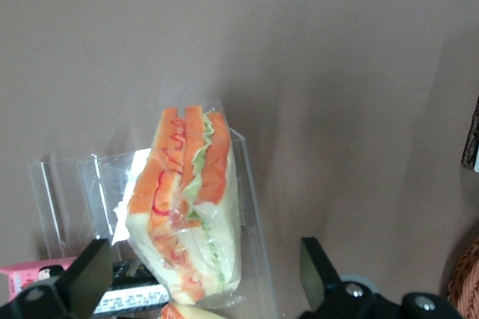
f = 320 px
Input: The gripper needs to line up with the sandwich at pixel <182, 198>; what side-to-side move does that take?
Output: Left by 1.3 centimetres
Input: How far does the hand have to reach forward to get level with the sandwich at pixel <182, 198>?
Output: About 0.9 centimetres
